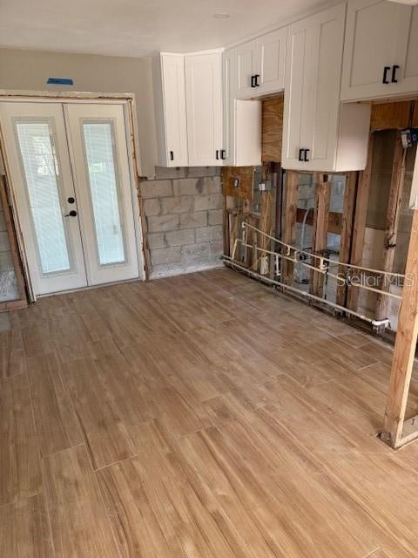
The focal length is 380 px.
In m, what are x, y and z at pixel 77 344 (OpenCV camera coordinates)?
(-1.14, 0.57, 3.33)

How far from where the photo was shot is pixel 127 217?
15.2 feet

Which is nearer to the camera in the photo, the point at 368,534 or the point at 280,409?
the point at 368,534

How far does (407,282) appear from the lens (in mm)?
1880

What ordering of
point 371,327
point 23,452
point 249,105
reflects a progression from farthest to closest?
1. point 249,105
2. point 371,327
3. point 23,452

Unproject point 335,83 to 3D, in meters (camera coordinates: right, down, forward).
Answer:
(0.92, -1.42, 2.78)

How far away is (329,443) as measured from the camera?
2.13 m

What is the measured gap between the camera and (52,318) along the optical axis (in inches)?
152

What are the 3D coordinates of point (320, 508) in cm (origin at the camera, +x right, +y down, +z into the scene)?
(51, 105, 175)

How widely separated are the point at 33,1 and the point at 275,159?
2.45 meters

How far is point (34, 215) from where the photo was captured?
4.15 meters

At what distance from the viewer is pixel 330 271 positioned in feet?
14.8

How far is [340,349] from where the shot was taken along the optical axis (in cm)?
310

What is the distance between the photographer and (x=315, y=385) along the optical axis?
8.65ft

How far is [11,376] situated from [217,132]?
10.4ft

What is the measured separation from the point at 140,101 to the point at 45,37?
1.19m

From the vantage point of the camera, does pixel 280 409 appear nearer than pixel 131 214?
Yes

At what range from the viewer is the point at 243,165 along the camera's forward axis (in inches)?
165

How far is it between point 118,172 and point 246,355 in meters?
2.68

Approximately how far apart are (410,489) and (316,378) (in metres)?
0.95

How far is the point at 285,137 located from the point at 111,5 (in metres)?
1.67

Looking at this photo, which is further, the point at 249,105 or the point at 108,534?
the point at 249,105

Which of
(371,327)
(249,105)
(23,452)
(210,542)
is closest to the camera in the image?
(210,542)
